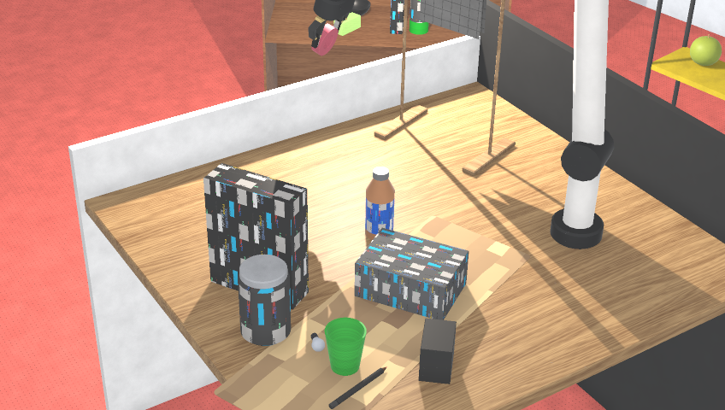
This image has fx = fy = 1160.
The surface at (230, 273) is how far from the camera in feet? Answer: 6.7 feet or so.
Which has the larger distance to the camera, the jar at (264, 300) or the surface at (134, 330)? Answer: The surface at (134, 330), I'd say.
With the pen at (356, 388) as zero, what's the depth of the bottle at (379, 202) in feet? Answer: The bottle at (379, 202) is 1.0 feet farther back.
